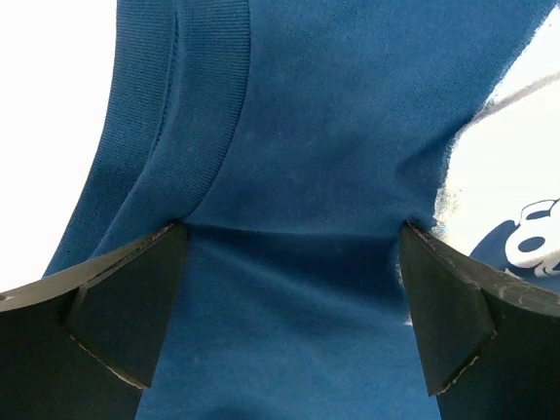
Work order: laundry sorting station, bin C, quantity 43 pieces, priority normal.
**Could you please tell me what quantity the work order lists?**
The work order lists a quantity of 43 pieces.

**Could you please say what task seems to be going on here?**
Grasping or handling a garment

**For alignment with the ribbed collar at (209, 80), would you move the gripper left or right?**
Left, no doubt.

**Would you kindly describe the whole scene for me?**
A dark blue garment with a ribbed neckband lies on a plain white surface, and a white area with a cartoon print shows at the right. Two dark gripper fingers reach in from the lower left and lower right, and the fabric is folded between them.

**How far does the arm still need to advance before the fingertips are even with the ribbed collar at (209, 80)?**
The ribbed collar at (209, 80) is 0.024 m ahead.

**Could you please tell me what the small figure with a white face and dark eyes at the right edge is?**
It looks like a cartoon animal character printed on the fabric.

